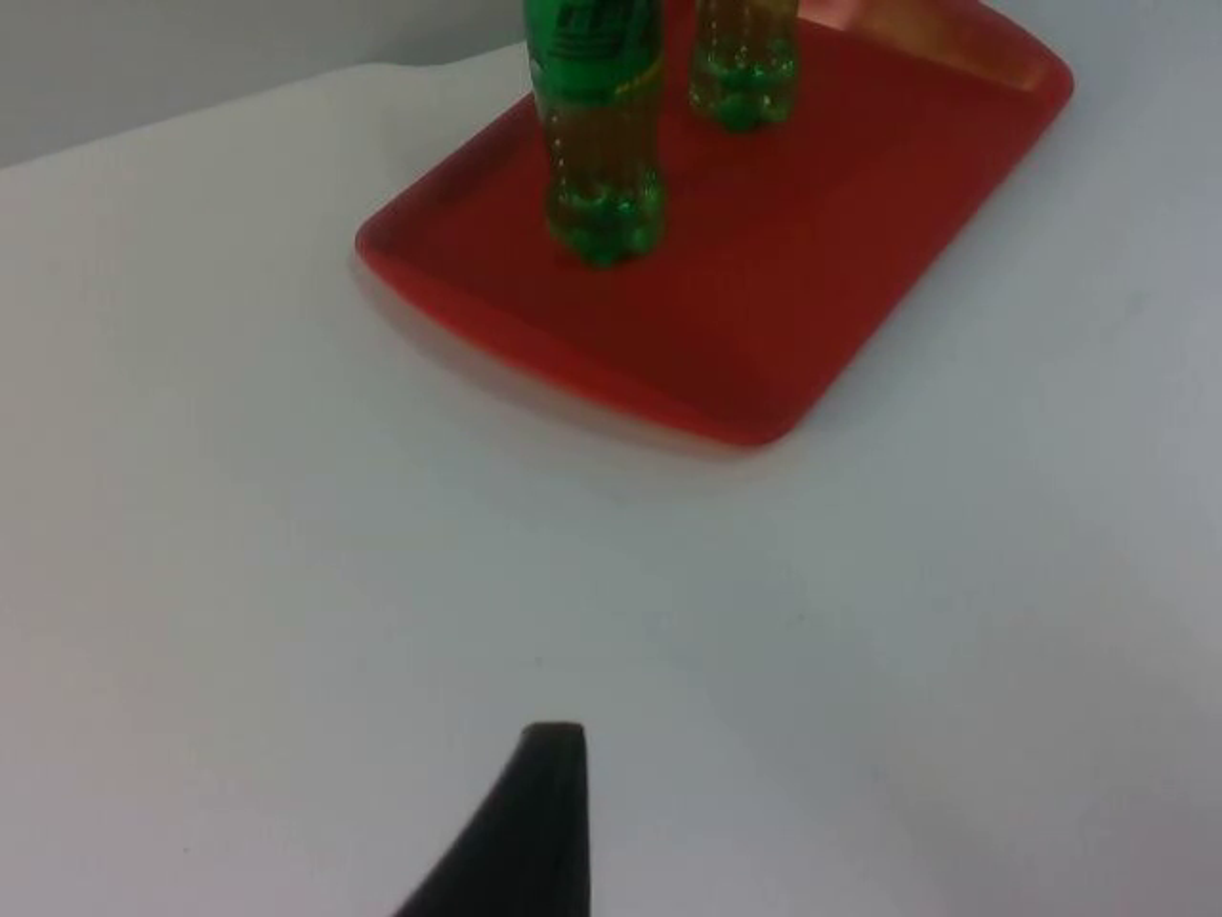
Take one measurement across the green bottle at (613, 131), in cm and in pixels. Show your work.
Actual size ≈ 5.2 cm
Opposite edges: (544, 133), (655, 131)
Size in pixels = √((655 - 544)² + (133 - 131)²) = 111 px
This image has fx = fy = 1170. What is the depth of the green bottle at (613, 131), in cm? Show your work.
Depth = focal length × actual size / size in pixels = 1170 × 5.2 / 111 = 54.8 cm
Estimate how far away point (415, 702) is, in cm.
44.5
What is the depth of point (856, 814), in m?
0.41
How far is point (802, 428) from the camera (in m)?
0.53
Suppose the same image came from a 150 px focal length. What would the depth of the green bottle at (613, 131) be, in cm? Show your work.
Depth = focal length × actual size / size in pixels = 150 × 5.2 / 111 = 7.0 cm
